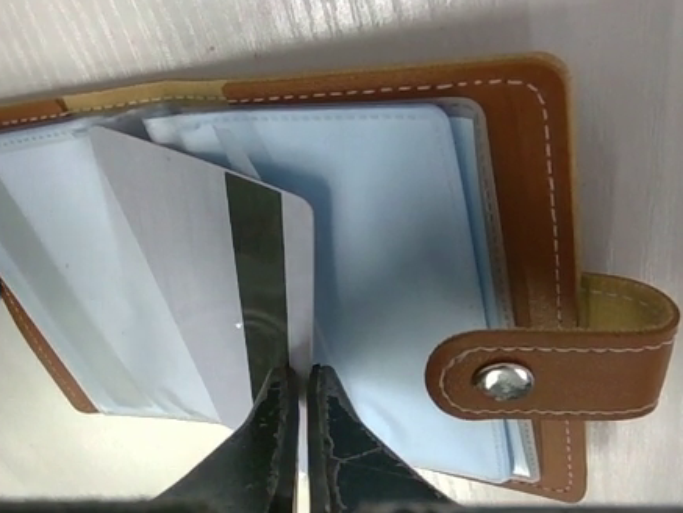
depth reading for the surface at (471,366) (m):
0.12
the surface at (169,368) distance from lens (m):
0.18
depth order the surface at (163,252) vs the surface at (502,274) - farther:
surface at (163,252)
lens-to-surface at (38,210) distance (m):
0.16
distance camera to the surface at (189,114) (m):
0.13
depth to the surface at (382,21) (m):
0.12
